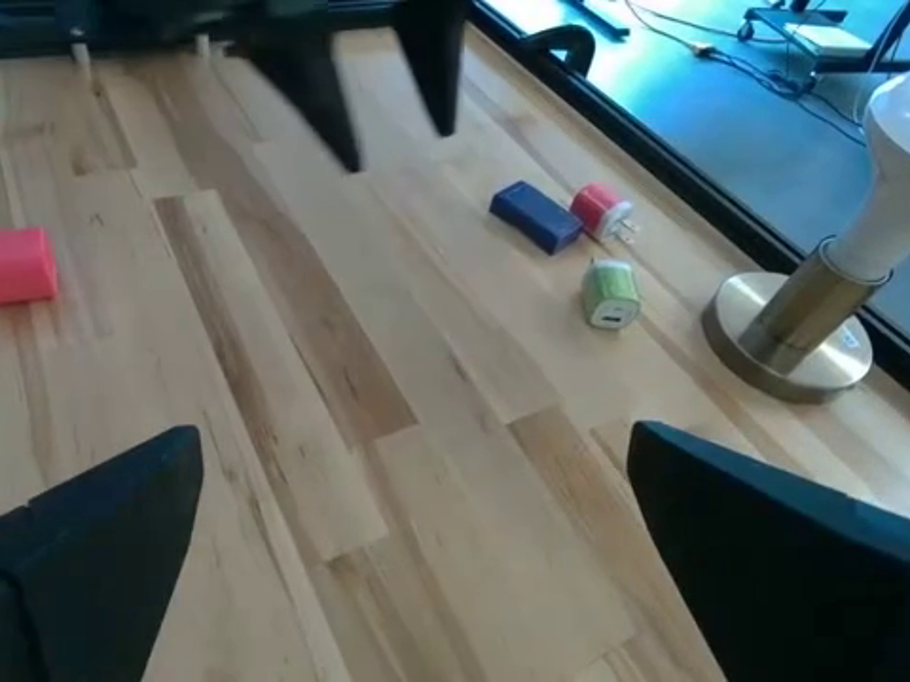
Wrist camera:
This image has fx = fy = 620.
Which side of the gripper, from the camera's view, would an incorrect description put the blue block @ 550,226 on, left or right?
left
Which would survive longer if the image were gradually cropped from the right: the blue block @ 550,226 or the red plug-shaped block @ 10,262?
the red plug-shaped block
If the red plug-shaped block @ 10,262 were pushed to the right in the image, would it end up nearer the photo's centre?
yes
